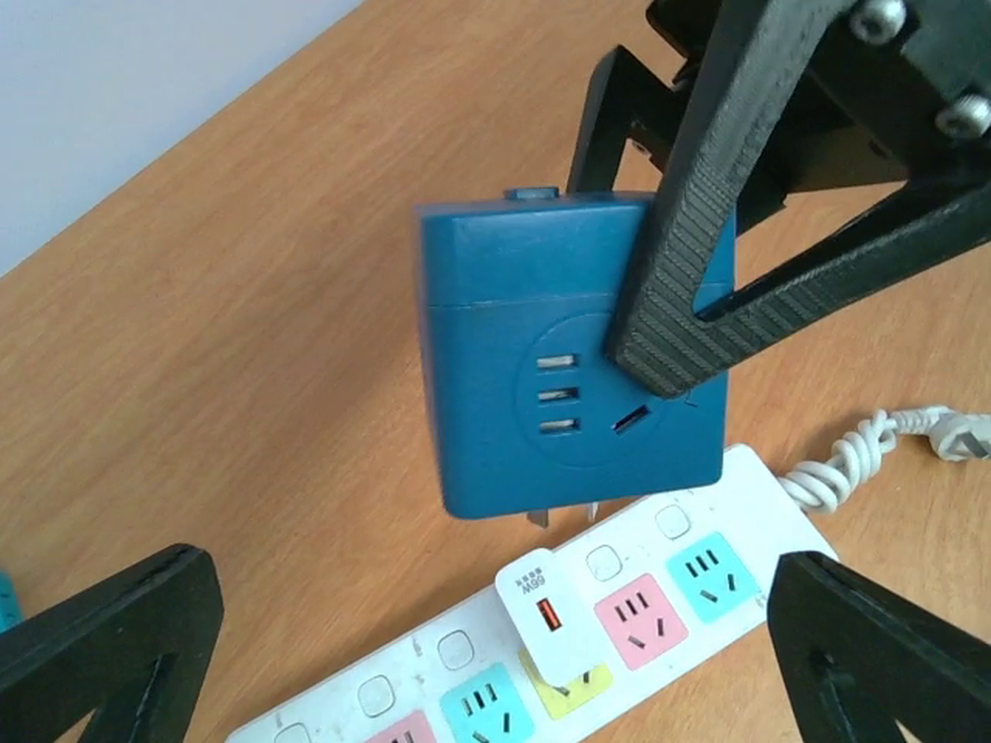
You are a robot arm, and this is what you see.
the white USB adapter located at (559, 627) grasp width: 3 cm
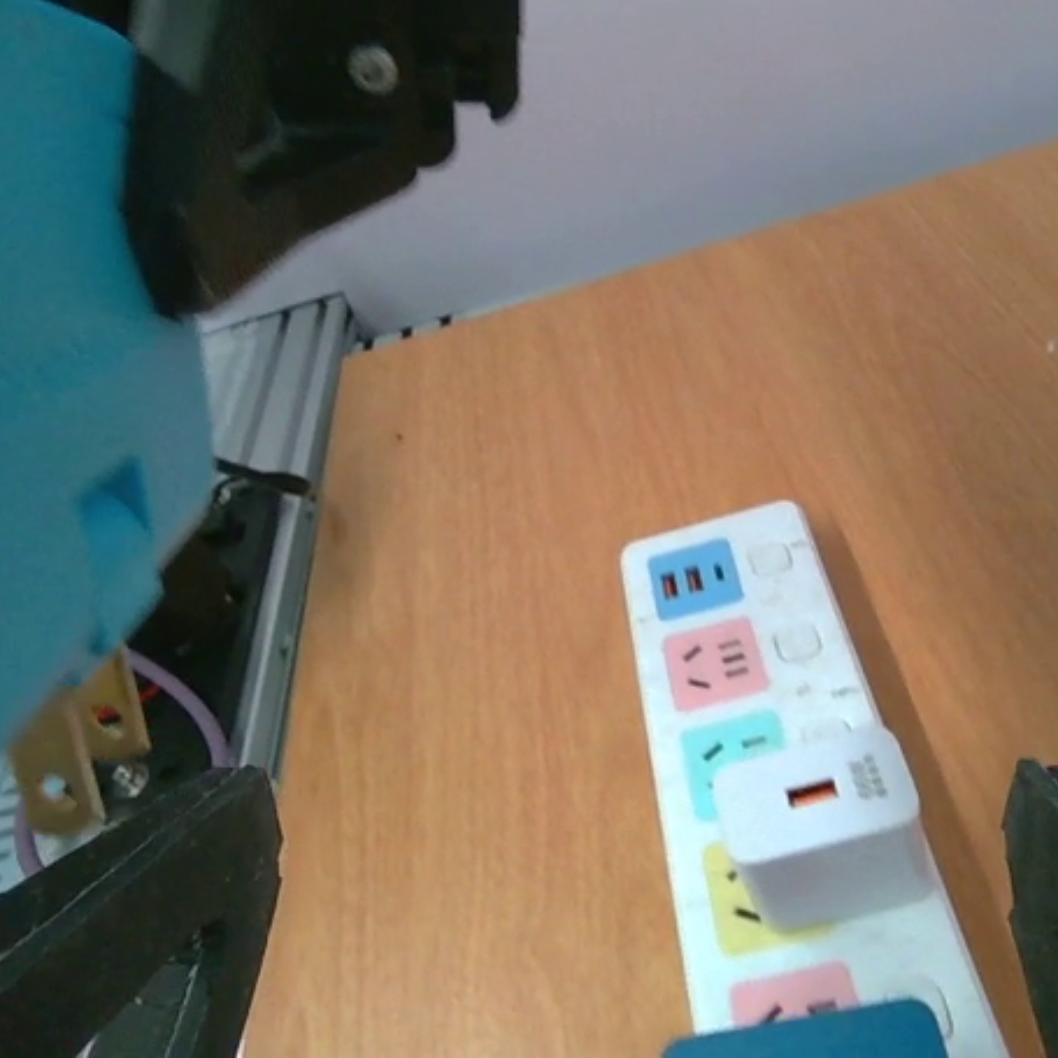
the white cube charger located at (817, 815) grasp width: 5 cm
